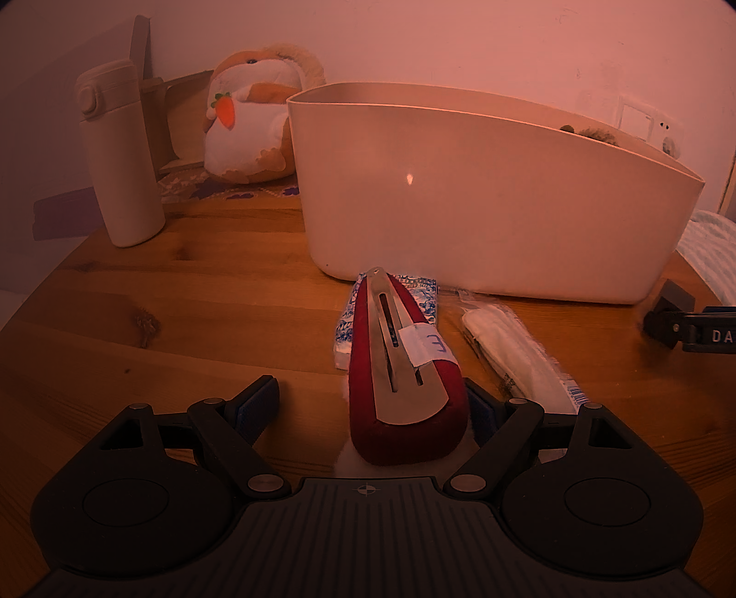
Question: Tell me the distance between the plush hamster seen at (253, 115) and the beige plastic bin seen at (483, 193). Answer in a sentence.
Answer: My estimate is 26.9 centimetres.

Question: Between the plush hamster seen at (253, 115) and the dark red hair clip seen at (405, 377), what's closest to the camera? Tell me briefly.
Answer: the dark red hair clip

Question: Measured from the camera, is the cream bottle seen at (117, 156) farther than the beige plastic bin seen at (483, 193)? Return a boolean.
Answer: True

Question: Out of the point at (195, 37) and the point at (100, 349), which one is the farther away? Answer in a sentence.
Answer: The point at (195, 37) lies farther out.

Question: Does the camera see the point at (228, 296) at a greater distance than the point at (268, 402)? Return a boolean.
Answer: True

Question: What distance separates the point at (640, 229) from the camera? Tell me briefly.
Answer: 16.1 centimetres.

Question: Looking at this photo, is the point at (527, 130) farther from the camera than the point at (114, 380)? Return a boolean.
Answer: False

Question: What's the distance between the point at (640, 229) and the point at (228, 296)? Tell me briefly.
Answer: Straight line: 27.6 centimetres.

